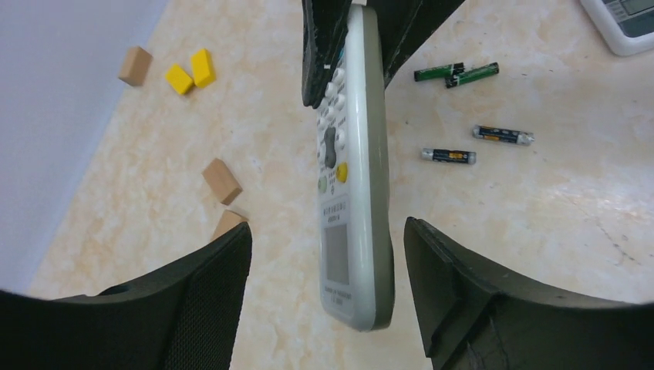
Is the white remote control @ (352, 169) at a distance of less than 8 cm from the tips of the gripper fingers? Yes
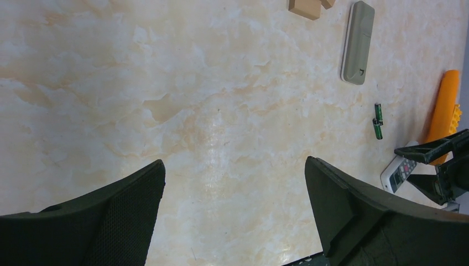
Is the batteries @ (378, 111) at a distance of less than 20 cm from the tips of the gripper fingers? No
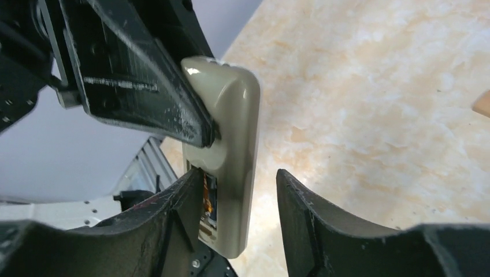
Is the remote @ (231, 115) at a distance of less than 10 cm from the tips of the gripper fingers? Yes
